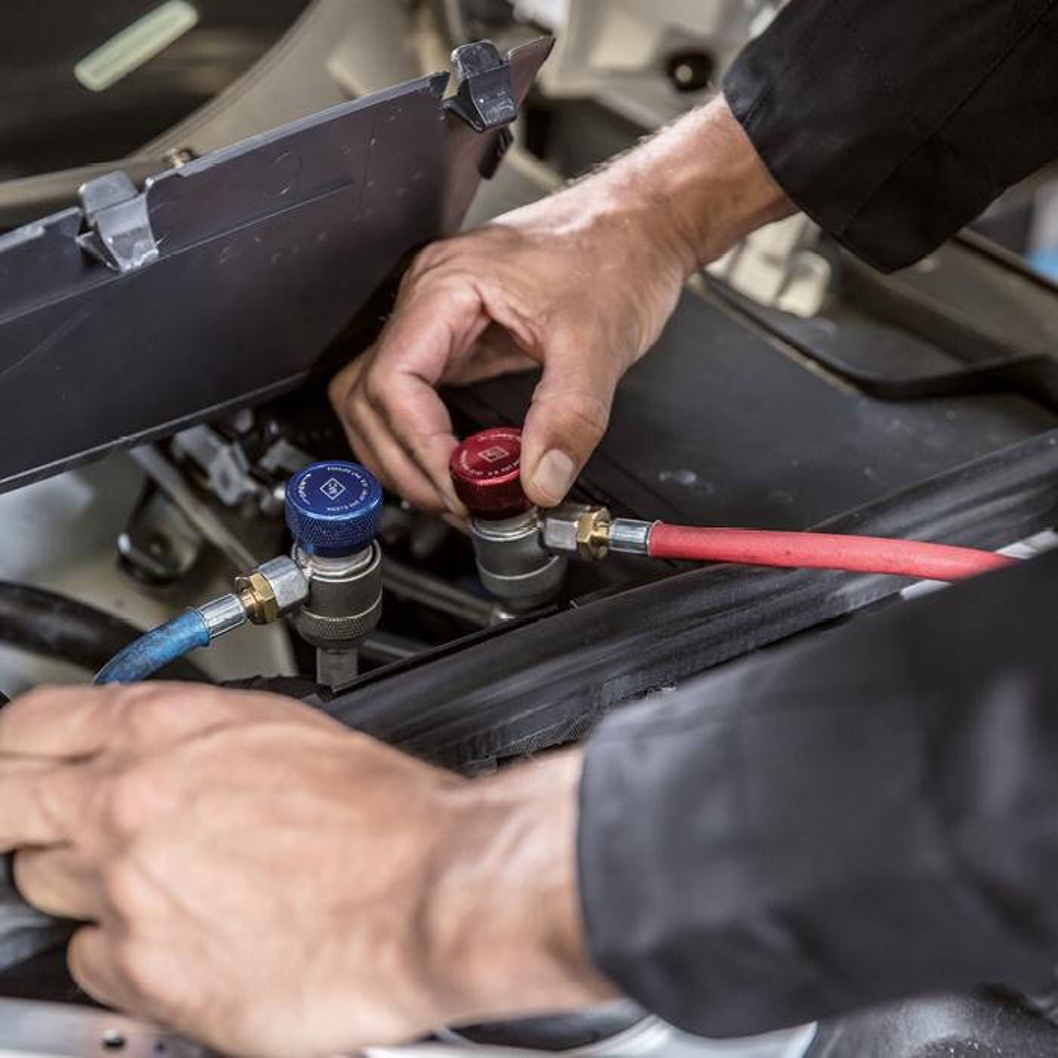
The picture puts the ribbed grip on valve at (334, 508) at a depth of 794 millimetres.
The picture puts the hex nut fitting at (272, 590) at a depth of 806 millimetres.
The picture puts the blue service hose at (156, 649) at a depth of 773 millimetres.
